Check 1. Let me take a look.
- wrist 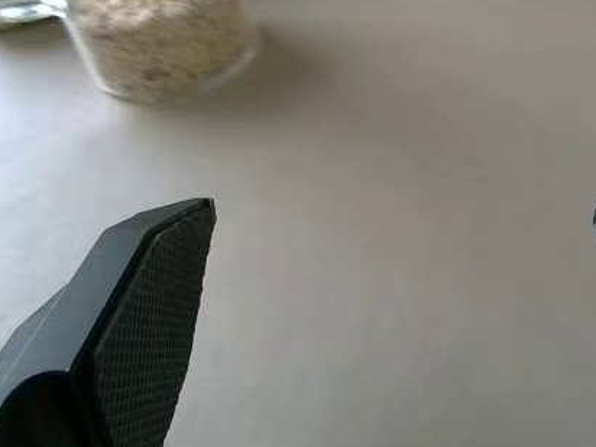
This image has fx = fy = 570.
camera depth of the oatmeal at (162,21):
7.1 inches.
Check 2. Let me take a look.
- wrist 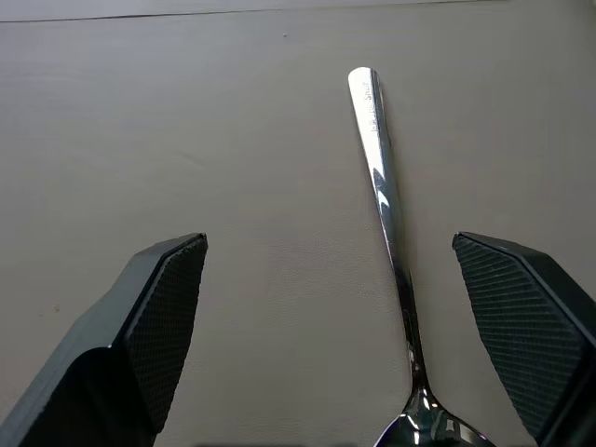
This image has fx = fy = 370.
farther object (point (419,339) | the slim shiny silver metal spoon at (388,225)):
The slim shiny silver metal spoon at (388,225).
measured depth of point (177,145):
6.7 inches.
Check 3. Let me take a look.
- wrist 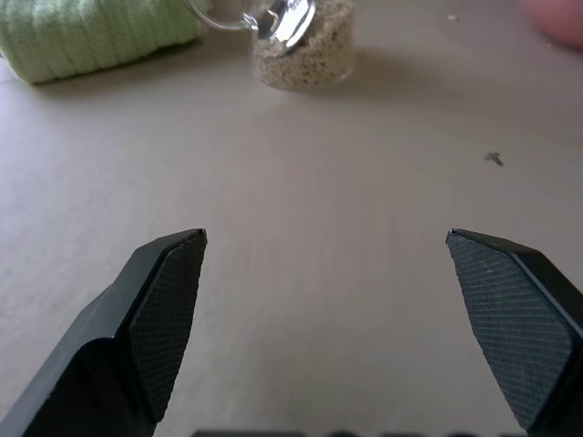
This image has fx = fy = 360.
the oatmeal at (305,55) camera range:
8.4 inches.
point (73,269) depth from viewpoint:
5.4 inches.
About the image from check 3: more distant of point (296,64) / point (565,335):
Point (296,64).
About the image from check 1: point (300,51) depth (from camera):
7.9 inches.
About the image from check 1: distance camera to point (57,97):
8.2 inches.
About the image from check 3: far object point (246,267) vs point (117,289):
Point (246,267).
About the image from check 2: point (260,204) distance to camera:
5.9 inches.
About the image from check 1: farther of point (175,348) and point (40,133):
Point (40,133).
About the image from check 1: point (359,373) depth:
4.6 inches.
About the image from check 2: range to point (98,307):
2.5 inches.
